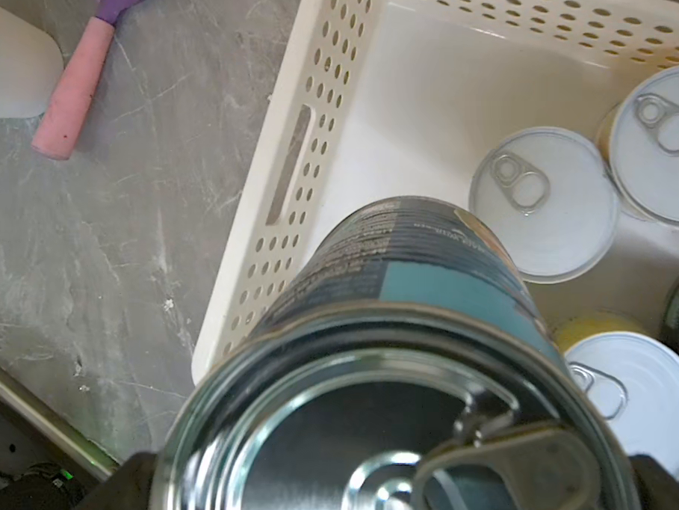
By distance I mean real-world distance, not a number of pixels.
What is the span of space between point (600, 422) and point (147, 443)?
40.3 centimetres

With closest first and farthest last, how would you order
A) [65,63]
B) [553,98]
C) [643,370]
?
[643,370] < [553,98] < [65,63]

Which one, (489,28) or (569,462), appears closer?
(569,462)

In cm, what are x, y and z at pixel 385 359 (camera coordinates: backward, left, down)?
(-7.6, -0.7, 1.4)

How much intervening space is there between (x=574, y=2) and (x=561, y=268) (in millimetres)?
128

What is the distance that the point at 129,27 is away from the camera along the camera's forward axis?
39.2cm

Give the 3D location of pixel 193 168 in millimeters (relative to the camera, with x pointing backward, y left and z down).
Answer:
(-388, 109, -63)

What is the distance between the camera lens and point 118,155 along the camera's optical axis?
0.406 metres

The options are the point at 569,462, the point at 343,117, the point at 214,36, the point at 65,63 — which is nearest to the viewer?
the point at 569,462

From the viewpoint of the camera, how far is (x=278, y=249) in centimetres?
32.9

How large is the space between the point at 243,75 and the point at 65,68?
6.19 inches

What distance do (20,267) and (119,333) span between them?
0.104 meters

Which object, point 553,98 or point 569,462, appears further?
point 553,98

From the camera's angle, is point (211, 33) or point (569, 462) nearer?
point (569, 462)

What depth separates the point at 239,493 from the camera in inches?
3.15

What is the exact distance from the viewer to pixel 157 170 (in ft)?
1.300

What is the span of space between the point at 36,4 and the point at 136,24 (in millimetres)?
97

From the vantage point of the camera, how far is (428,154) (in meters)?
0.332

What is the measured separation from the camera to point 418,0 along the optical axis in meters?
0.310

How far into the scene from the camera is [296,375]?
0.077 meters

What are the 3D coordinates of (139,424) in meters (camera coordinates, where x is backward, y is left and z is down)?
(-0.417, 0.151, 0.118)

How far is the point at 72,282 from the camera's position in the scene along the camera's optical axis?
42.6cm

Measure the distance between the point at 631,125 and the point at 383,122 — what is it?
6.11 inches
